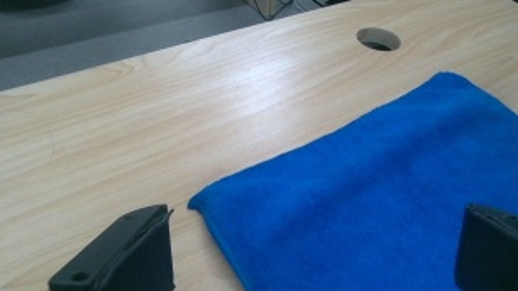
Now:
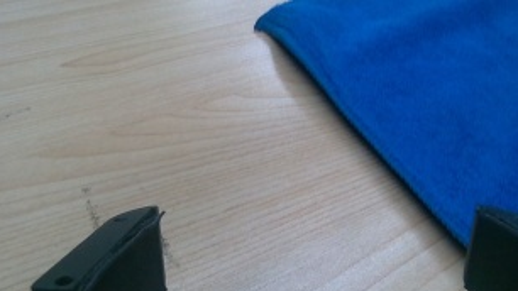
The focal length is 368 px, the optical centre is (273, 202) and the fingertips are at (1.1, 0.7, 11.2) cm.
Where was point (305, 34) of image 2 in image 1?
[230, 218]
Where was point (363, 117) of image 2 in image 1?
out of view
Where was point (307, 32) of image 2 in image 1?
[232, 214]
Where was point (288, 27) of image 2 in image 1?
[214, 216]
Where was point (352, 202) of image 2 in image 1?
out of view
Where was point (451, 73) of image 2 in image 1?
[366, 237]
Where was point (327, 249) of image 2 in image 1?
out of view
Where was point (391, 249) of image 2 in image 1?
out of view
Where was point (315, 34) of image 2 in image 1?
[241, 214]
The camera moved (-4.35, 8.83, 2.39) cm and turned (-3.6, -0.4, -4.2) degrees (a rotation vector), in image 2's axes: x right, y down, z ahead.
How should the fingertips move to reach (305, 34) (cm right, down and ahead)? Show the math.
Match in image 1: (230, 218)
Lens distortion: small
Without the rotation = (230, 218) rotated by (3.6, 0.4, 4.2) degrees = (232, 192)
Disparity in y = 192 − 34 = 158 px
Pixels from centre = 192 − 202 = -10 px
Depth = (focal length × move down − pixels from centre × move ahead) / disparity = (368 × 8.83 − (-10) × 2.39) / 158 = (3249.44 − (-23.9)) / 158 = 3273.34 / 158 = 20.7 cm
Right of the camera = (x − centre x) × depth / focal length = (305 − 273) × 20.7 / 368 = 1.8 cm
Down from the camera = (y − centre y) × depth / focal length = (34 − 202) × 20.7 / 368 = -9.4 cm
Offset = (right, down, depth) − fingertips = (1.8, -9.4, 20.7) − (1.1, 0.7, 11.2) = (0.7, -10.1, 9.5) cm
Would closing now pinch that exact spot? no
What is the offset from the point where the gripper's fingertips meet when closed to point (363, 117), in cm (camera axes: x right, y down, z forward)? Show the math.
Match in image 1: out of view, so can't triangulate
Depth by eye ≈ 18.5 cm
Right of the camera = (x − centre x) × depth / focal length = (363 − 273) × 18.5 / 368 = 4.5 cm
Down from the camera = (y − centre y) × depth / focal length = (117 − 202) × 18.5 / 368 = -4.3 cm
Offset = (right, down, depth) − fingertips = (4.5, -4.3, 18.5) − (1.1, 0.7, 11.2) = (3.4, -5.0, 7.3) cm
Would closing now pinch that exact spot? no
